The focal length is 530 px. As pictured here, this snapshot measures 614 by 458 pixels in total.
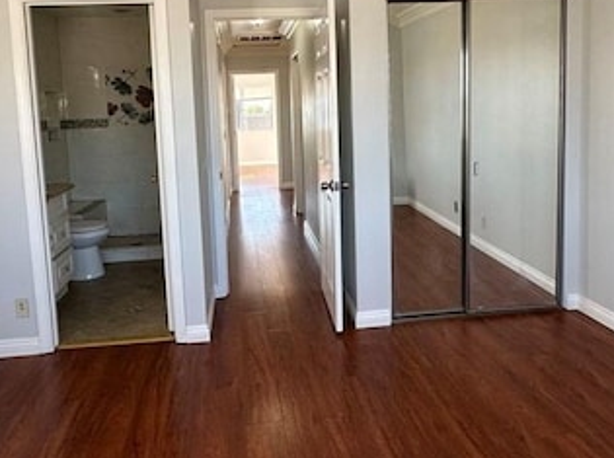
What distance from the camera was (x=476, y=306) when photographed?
3601mm

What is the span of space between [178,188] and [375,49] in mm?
1401

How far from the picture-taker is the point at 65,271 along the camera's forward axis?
4075mm

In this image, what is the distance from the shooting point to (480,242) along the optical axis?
3.69m

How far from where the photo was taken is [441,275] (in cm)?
380

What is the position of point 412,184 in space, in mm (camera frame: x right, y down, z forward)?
(744, -345, 3749)

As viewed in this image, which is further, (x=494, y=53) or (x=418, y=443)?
(x=494, y=53)

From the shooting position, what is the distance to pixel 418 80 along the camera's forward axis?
349 centimetres

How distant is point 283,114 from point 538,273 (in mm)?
5987

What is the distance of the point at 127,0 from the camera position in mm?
2741

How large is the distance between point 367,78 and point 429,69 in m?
0.64

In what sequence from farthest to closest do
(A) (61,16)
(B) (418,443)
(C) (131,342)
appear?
(A) (61,16), (C) (131,342), (B) (418,443)

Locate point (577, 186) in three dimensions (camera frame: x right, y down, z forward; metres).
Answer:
(1.72, -0.30, 3.38)

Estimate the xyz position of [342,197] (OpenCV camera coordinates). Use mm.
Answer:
(217, -219, 3308)

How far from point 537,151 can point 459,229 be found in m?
0.73

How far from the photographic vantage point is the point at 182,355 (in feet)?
10.2

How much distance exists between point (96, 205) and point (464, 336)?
3.41 meters

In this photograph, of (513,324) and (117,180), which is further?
(117,180)

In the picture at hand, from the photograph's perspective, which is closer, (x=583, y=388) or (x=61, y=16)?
(x=583, y=388)

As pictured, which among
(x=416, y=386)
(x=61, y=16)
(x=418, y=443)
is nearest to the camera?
(x=418, y=443)

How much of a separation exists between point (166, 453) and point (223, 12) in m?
2.65

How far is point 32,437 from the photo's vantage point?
7.88ft

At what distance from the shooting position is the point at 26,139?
2.82 m
